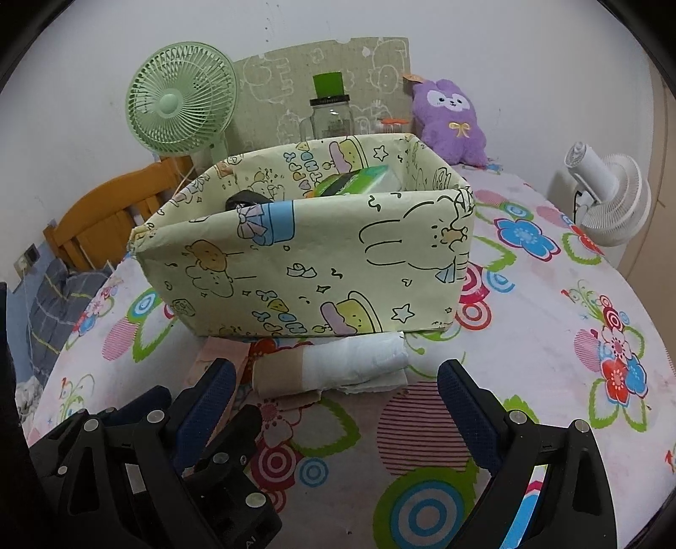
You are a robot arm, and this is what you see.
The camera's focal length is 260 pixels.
Judging by eye, the spot at pixel (173, 300) is 15.6 centimeters from the camera.
Judging by eye, the spot at pixel (223, 466) is 7.7 centimeters from the camera.
Judging by eye, the spot at pixel (314, 474) is 11.1 centimeters from the camera.
Judging by eye, the spot at pixel (507, 349) is 14.4 centimeters from the camera.
Judging by eye, the spot at pixel (240, 135) is 52.2 centimeters from the camera.
Judging by eye, the spot at pixel (289, 460) is 11.8 centimeters from the camera.
